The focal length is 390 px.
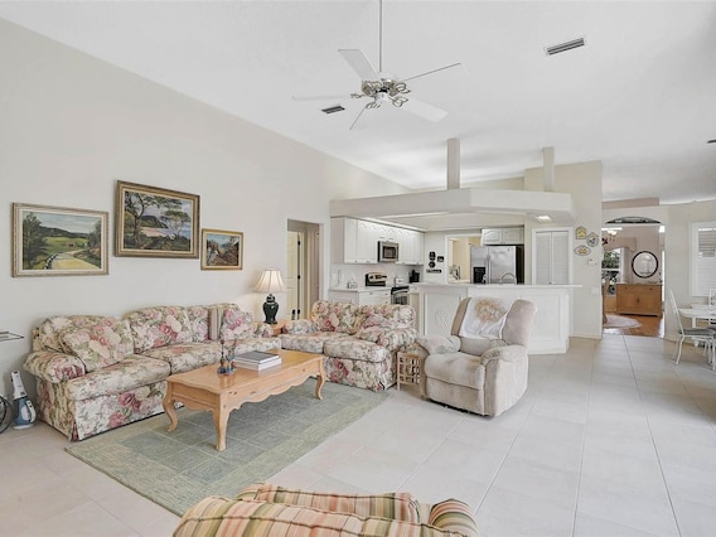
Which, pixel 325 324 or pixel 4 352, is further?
pixel 325 324

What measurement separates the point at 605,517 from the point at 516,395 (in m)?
1.59

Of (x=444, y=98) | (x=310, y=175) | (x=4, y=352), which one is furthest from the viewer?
(x=310, y=175)

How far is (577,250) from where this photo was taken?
281 inches

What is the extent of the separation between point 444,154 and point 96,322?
5.61m

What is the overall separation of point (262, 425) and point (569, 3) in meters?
4.04

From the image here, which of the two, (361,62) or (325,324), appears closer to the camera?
(361,62)

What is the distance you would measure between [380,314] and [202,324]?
6.83 feet

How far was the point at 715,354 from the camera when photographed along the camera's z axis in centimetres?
515

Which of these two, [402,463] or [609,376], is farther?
[609,376]

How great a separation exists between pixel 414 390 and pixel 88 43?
4.57 m

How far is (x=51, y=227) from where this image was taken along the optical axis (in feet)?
11.7

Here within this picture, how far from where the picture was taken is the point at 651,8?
2846mm

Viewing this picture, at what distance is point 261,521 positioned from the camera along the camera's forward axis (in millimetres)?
662

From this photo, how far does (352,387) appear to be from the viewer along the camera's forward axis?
423 centimetres

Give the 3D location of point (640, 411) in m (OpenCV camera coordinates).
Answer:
(2.61, 1.32, 3.50)

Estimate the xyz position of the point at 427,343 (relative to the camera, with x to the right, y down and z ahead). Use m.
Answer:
(0.71, 0.75, 3.87)

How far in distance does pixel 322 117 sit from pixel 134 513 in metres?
4.63

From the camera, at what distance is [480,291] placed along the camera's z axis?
18.9 ft

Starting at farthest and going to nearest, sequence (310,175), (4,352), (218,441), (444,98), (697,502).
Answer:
(310,175), (444,98), (4,352), (218,441), (697,502)

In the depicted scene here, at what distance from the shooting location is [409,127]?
5.54 m

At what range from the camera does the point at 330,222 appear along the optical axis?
6.96 m

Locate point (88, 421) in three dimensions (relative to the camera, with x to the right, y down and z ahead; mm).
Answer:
(-2025, 1154, 2987)
